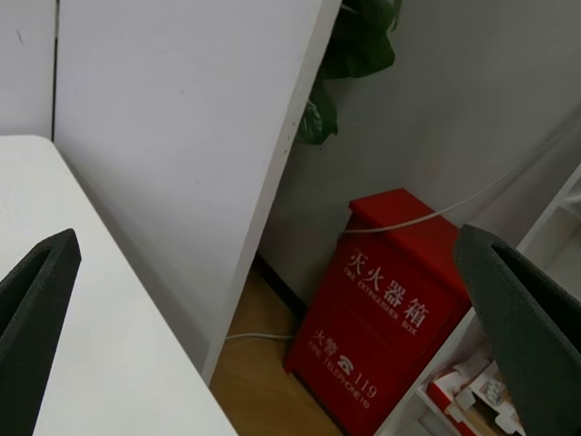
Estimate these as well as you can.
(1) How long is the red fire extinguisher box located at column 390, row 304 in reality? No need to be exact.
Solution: Roughly 57cm at its longest.
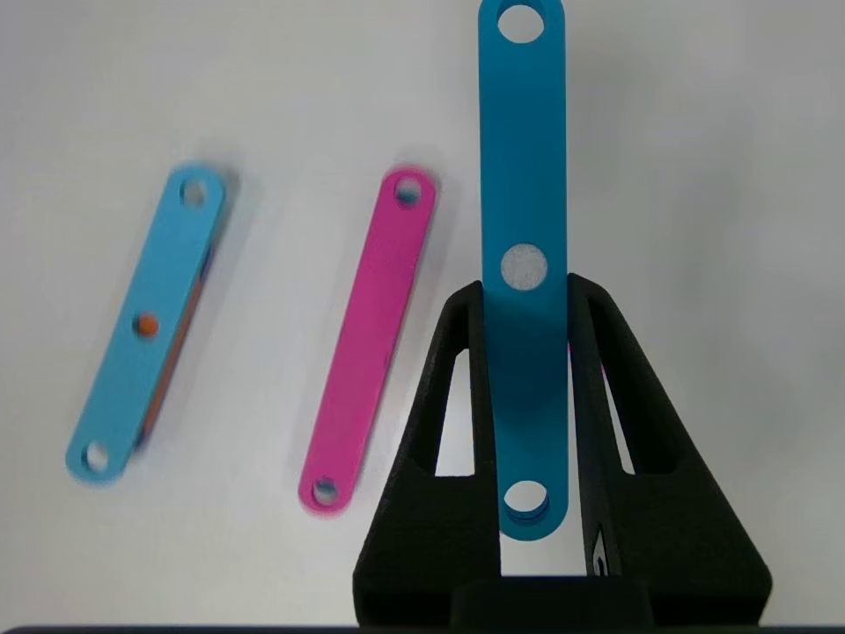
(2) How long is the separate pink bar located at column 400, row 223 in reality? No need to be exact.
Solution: Roughly 13cm at its longest.
